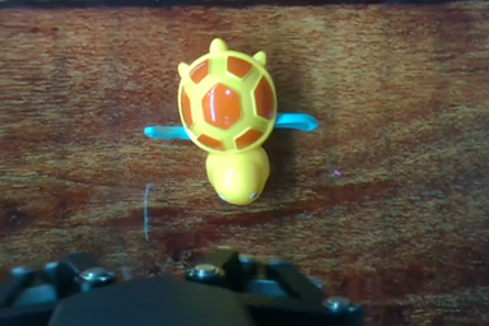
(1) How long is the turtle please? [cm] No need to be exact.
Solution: 10 cm.
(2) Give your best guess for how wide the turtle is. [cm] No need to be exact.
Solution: 6 cm.
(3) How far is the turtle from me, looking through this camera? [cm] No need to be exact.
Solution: 37 cm.
